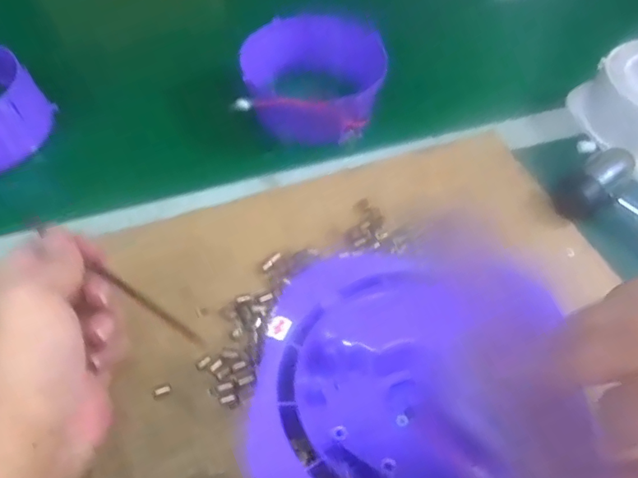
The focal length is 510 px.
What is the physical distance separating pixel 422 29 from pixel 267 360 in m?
1.10

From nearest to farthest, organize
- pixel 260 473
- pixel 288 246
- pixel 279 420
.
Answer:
1. pixel 260 473
2. pixel 279 420
3. pixel 288 246

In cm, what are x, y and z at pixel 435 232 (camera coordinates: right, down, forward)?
(8.7, -0.5, 38.3)

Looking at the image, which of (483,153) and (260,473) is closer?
(260,473)

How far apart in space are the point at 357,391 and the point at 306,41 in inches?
14.25

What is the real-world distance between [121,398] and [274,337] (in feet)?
0.40

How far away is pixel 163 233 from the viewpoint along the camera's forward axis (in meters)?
0.37

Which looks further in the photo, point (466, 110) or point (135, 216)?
point (466, 110)

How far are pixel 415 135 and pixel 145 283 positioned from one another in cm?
110.6

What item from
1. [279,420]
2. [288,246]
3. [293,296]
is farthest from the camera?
[288,246]

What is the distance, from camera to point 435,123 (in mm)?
1308

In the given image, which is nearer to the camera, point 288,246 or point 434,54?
point 288,246

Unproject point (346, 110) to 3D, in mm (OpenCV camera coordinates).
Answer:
(24, -113, 458)

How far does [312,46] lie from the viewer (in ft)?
1.64

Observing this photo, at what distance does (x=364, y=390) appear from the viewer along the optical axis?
9.85 inches

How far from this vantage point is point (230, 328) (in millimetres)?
333

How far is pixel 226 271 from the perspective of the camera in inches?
14.21

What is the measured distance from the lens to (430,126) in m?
1.31

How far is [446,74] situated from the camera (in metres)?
1.22

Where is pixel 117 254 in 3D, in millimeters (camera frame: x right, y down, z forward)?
(-138, 11, 350)

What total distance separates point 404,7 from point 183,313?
40.32 inches

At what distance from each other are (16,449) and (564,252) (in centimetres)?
37.0

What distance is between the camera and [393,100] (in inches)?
50.91
